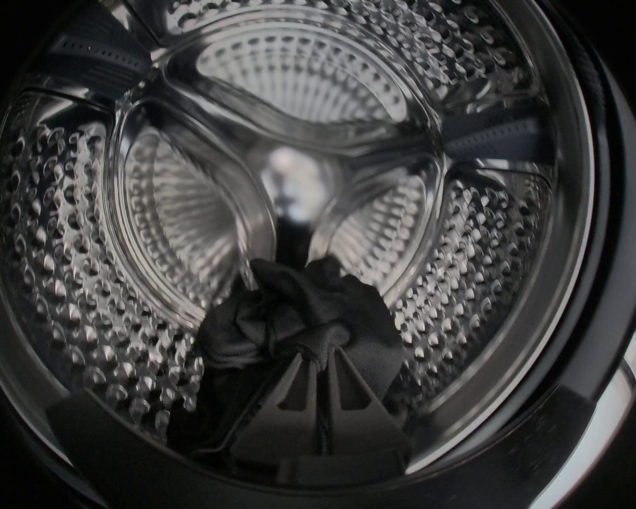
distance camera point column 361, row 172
19.1 cm
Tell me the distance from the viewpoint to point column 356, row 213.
21.9 cm
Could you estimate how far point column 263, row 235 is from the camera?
18.1 cm
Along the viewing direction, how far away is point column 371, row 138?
18.4 cm
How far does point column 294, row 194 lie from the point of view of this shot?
17.3 cm
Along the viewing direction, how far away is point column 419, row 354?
19.6 cm
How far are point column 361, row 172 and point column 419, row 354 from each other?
25.4 cm
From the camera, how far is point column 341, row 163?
17.8 cm
